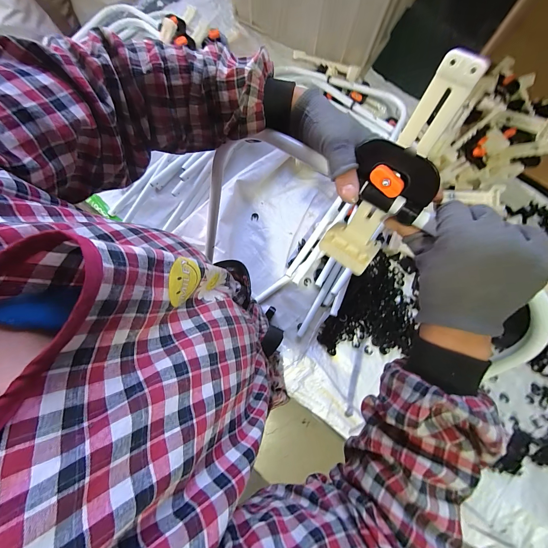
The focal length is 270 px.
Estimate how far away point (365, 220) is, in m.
0.23
